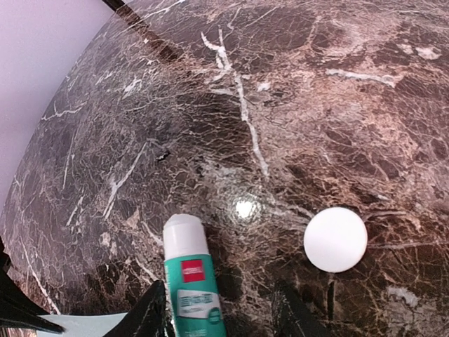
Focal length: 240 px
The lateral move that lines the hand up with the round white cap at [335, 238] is 4.0 centimetres right.
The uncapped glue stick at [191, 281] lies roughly 1.3 centimetres from the fingertips.
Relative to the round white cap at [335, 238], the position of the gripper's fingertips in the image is lower.
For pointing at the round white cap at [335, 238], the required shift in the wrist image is up.
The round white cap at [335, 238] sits 7.4 centimetres from the camera.
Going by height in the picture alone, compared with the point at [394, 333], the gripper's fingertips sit higher.
